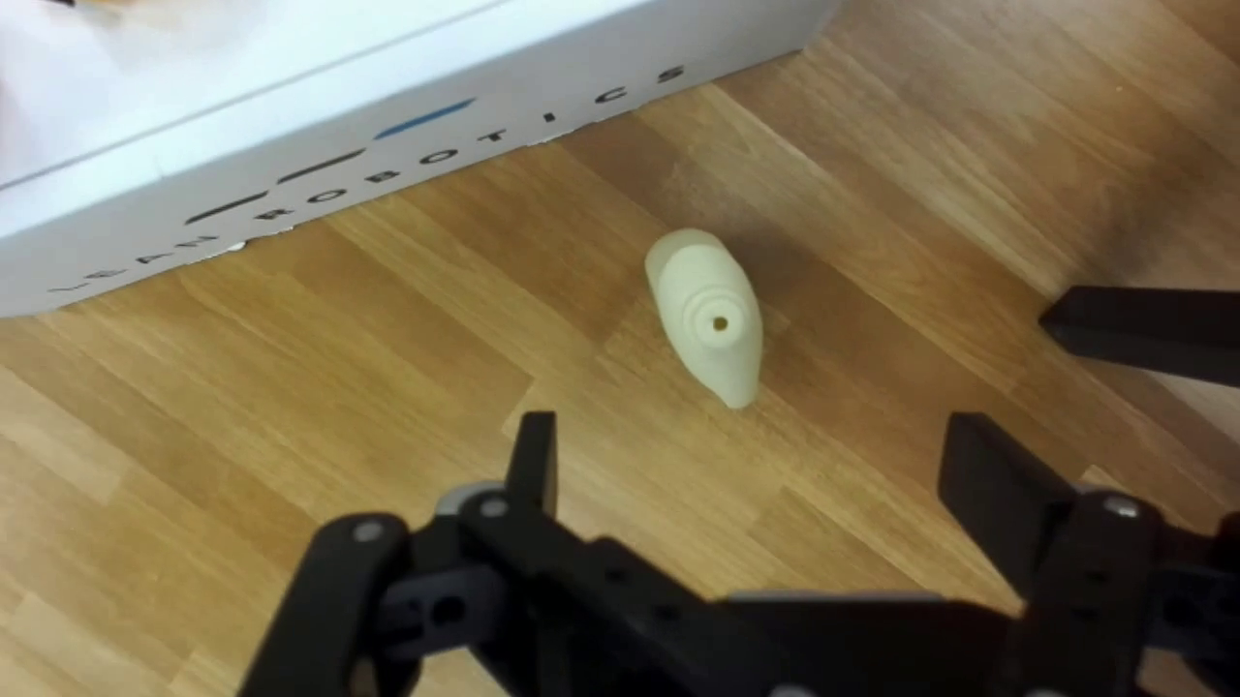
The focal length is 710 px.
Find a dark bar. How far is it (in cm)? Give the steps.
Position in the image: (1152, 334)
Edge pixels: (1138, 367), (1141, 289)
Span in pixels = √((1141 − 1138)² + (367 − 289)²) = 78 px
Real span ≈ 2.5 cm
Depth = focal length × real span ÷ span in pixels = 710 × 2.5 ÷ 78 = 22.8 cm
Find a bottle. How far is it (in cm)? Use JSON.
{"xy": [701, 299], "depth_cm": 19.6}
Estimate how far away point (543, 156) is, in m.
0.273
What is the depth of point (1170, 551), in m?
0.112
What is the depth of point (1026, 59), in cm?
26.1
